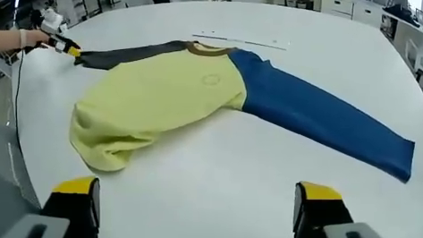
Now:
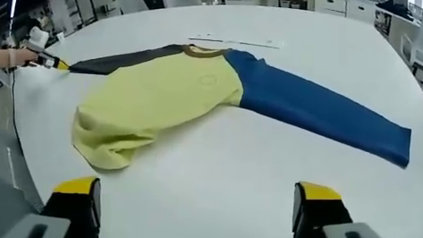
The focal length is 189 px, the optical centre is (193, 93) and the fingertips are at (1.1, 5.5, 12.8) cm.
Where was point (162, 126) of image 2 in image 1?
[162, 129]
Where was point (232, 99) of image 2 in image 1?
[234, 103]
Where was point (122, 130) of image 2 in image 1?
[119, 130]
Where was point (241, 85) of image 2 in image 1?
[244, 88]
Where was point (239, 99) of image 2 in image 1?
[241, 103]
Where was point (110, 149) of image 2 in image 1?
[106, 151]
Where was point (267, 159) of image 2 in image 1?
[268, 168]
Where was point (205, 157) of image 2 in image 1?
[204, 163]
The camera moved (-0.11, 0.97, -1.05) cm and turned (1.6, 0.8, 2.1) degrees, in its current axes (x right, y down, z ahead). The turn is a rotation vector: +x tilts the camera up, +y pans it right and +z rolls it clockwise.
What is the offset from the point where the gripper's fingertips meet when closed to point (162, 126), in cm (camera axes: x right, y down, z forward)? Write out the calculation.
In image 1: (162, 129)
Lens distortion: too large to triangulate
Estimated depth ≈ 25.2 cm
Right of the camera ≈ -4.3 cm
Down from the camera ≈ 4.6 cm
From the fingertips = (right, down, depth) - fingertips = (-4.3, 4.6, 25.2) - (1.1, 5.5, 12.8) = (-5.4, -0.9, 12.4) cm
Between the fingers? no
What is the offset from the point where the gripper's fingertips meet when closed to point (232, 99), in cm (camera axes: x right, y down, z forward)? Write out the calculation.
In image 1: (234, 103)
Lens distortion: small
With the camera's turn undone = (234, 103) rotated by (-1.6, -0.8, -2.1) degrees = (232, 107)
Parallax in y = 107 - 99 = 8 px, too small to triangulate
Estimated depth ≈ 29.1 cm
Right of the camera = (x - centre x) × depth / focal length = (232 - 193) × 29.1 / 189 = 6.0 cm
Down from the camera = (y - centre y) × depth / focal length = (99 - 93) × 29.1 / 189 = 0.9 cm
From the fingertips = (right, down, depth) - fingertips = (6.0, 0.9, 29.1) - (1.1, 5.5, 12.8) = (4.9, -4.6, 16.3) cm
Between the fingers? no
